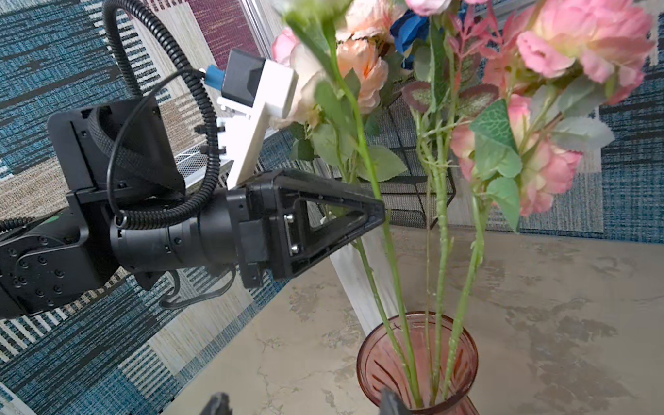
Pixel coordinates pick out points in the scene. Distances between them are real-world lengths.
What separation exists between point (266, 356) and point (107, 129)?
57.0cm

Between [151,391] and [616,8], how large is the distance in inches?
35.35

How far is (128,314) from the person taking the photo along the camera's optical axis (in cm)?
66.1

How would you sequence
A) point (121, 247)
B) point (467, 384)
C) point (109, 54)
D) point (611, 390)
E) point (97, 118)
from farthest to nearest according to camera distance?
1. point (109, 54)
2. point (611, 390)
3. point (467, 384)
4. point (121, 247)
5. point (97, 118)

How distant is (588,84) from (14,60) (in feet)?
2.582

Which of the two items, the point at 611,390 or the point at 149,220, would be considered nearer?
the point at 149,220

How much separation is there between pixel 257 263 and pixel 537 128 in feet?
0.618

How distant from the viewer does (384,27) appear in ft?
1.160

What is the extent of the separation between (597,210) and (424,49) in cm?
56.8

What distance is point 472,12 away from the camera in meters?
0.197

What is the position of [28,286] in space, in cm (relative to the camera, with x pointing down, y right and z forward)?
(5.0, -20.6, 20.2)

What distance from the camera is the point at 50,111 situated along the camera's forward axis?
0.569 m

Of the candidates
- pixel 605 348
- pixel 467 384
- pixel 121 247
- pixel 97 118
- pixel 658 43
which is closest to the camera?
pixel 97 118

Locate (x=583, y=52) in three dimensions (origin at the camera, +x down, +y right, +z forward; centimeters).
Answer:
(-7.2, 12.6, 18.2)

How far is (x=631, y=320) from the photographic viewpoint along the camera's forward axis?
0.463m

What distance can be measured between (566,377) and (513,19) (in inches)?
16.65

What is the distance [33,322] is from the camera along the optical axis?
55.0 centimetres

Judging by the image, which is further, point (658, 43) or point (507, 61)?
point (658, 43)

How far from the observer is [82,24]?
0.602 metres

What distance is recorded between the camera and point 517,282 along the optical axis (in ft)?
1.916

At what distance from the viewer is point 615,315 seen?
1.563 ft

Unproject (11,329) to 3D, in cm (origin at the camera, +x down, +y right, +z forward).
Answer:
(20.6, -57.7, 52.8)

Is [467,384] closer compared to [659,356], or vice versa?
[467,384]
